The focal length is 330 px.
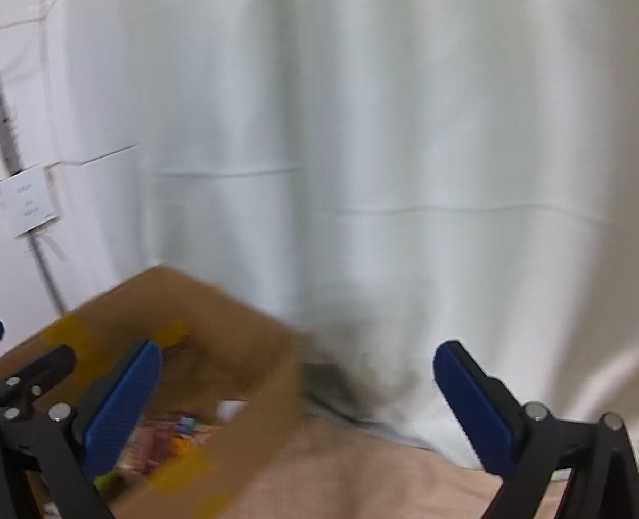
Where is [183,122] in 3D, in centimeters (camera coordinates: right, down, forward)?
(-11.1, -11.3, 23.7)

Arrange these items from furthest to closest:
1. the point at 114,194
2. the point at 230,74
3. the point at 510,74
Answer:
1. the point at 114,194
2. the point at 230,74
3. the point at 510,74

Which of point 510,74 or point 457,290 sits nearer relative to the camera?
point 510,74

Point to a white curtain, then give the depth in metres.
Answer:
(403, 151), 0.202 metres

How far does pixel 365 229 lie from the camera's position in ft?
0.782

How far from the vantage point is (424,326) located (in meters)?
0.277

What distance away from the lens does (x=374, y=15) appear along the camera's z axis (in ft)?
0.509

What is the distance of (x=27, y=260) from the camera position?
364 millimetres

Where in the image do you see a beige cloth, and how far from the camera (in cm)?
[350, 497], 28.8 cm

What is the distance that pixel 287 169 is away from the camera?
0.253 meters

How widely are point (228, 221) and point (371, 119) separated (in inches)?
6.31

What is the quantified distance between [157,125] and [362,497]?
0.426 metres

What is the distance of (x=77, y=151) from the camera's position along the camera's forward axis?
322 mm

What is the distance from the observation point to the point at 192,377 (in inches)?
16.84

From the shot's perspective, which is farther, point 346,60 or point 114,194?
point 114,194

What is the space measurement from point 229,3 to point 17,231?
45.1 cm

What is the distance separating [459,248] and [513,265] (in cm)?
5.3

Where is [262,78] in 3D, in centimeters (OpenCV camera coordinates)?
(-4.0, -13.2, 21.0)

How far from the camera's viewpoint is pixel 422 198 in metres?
0.217
